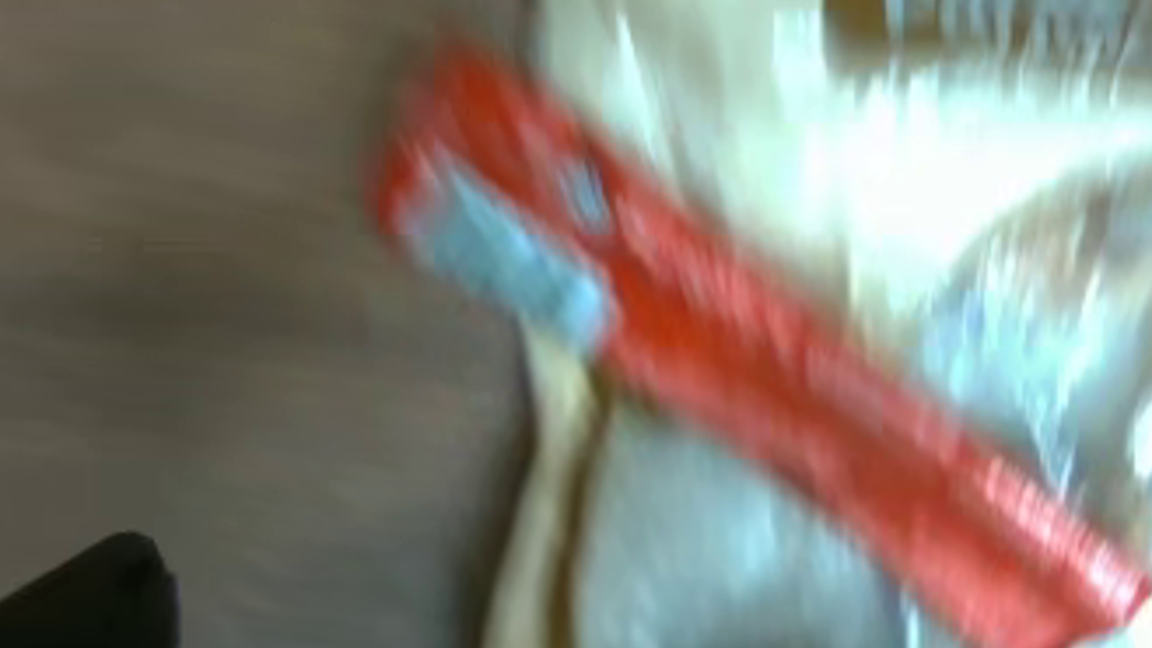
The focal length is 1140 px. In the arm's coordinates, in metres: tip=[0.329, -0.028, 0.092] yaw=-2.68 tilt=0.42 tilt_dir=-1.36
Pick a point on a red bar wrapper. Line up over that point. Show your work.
Red bar wrapper: at (523, 211)
Where the gripper would land: (594, 382)
Gap right in the image ≈ -0.011 m
Gap up in the image ≈ 0.027 m
Image right, in the arm's axes = (cos(yaw), sin(yaw)) = (cos(-2.68), sin(-2.68)) = (-0.895, -0.445)
Image up, in the arm's axes = (-sin(yaw), cos(yaw)) = (0.445, -0.895)
Move = gap right × image right + gap up × image up = -0.011 × (-0.895, -0.445) + 0.027 × (0.445, -0.895) = (0.022, -0.019) m
Target = tip + move = (0.329, -0.028) + (0.022, -0.019) = (0.351, -0.047) m
Length of the move = √(0.022² + (-0.019)²) = 0.029 m
Lined up already (within 0.02 m)? 0.029 ≥ 0.02, so no
